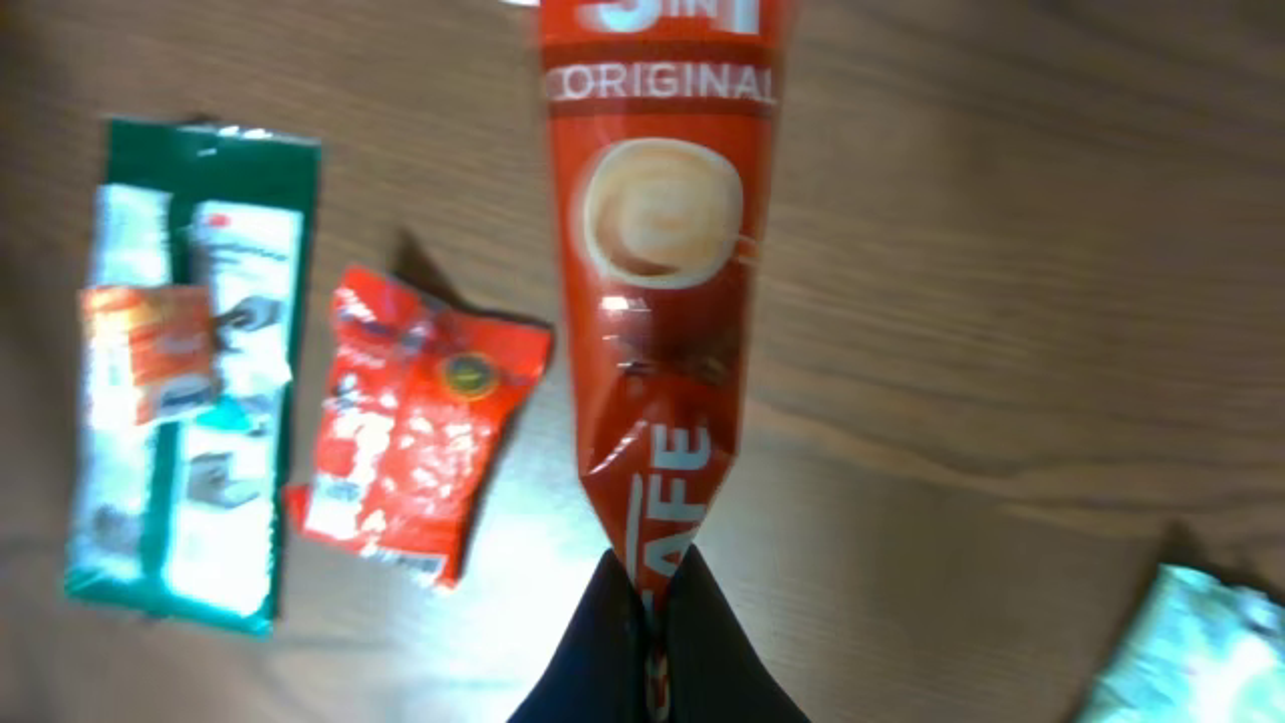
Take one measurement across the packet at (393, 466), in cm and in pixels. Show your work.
Actual size ≈ 14.1 cm
Edges: (365, 554), (447, 306)
Apparent size = √((447 - 365)² + (554 - 306)²) = 261 px
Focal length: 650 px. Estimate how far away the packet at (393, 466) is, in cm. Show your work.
Depth = focal length × actual size / apparent size = 650 × 14.1 / 261 = 35.1 cm
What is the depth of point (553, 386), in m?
0.370
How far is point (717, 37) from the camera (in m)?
0.067
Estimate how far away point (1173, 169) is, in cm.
32.0
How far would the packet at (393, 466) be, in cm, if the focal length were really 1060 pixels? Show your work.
Depth = focal length × actual size / apparent size = 1060 × 14.1 / 261 = 57.3 cm
